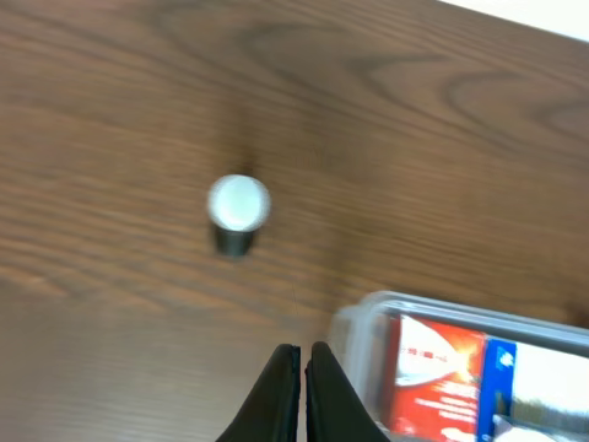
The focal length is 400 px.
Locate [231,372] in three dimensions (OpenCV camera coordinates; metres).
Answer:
(-0.049, 0.118, 0.310)

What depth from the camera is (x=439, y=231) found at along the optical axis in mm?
364

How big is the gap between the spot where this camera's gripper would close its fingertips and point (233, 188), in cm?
14.3

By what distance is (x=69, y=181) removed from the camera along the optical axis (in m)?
0.315

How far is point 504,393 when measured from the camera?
314mm

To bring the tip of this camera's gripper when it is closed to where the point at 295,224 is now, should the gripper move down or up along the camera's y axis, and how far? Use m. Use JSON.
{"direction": "up", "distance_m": 0.031}

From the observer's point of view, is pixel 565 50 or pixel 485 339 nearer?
pixel 485 339

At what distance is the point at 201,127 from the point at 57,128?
0.378 ft

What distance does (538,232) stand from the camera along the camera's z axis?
38.3 cm

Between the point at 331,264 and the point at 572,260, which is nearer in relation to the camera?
the point at 331,264

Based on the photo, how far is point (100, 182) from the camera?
319mm

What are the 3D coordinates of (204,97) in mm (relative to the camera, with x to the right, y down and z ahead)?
(-79, -108, 349)

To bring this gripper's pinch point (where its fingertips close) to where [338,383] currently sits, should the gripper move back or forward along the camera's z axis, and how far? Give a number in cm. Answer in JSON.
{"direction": "back", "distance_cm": 2.4}

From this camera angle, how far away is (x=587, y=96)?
0.426 m

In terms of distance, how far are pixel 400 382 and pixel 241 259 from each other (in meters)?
0.155

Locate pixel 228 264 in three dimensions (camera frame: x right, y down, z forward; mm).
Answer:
(-53, 35, 325)

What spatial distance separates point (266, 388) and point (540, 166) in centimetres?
42.2

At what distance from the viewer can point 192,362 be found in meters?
0.306

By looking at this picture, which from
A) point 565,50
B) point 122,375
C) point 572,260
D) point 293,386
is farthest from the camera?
point 565,50

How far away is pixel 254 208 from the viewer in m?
0.225

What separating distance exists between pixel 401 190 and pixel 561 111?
0.209m

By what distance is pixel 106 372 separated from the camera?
294 millimetres

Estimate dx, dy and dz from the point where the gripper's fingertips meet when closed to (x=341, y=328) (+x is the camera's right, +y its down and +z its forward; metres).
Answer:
(0.040, 0.055, 0.236)

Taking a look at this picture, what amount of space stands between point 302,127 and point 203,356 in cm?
21.1

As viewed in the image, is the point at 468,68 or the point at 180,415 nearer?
the point at 180,415

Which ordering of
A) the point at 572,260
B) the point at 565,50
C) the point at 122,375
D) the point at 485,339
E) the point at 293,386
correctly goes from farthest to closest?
the point at 565,50 → the point at 572,260 → the point at 485,339 → the point at 122,375 → the point at 293,386

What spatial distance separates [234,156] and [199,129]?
38mm
